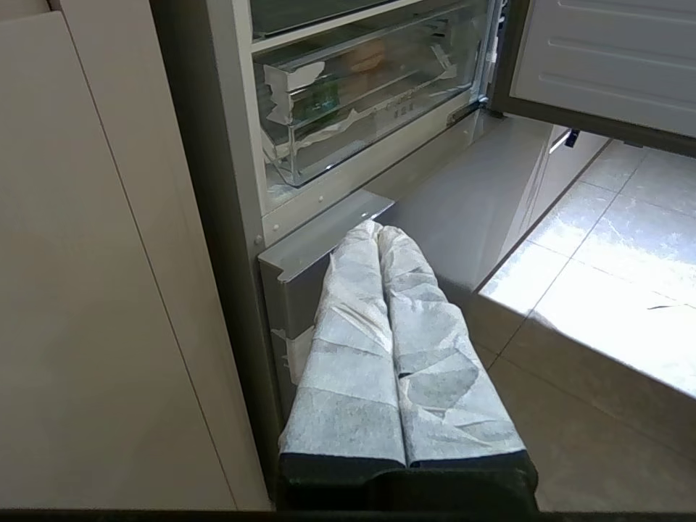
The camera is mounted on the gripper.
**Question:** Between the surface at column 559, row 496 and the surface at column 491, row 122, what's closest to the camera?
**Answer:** The surface at column 491, row 122.

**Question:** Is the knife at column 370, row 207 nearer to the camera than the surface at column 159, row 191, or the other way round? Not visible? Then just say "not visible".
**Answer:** not visible

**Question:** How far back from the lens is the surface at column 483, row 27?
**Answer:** 77.5 cm.

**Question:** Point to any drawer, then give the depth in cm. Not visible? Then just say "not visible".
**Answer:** column 379, row 109, 64.7 cm

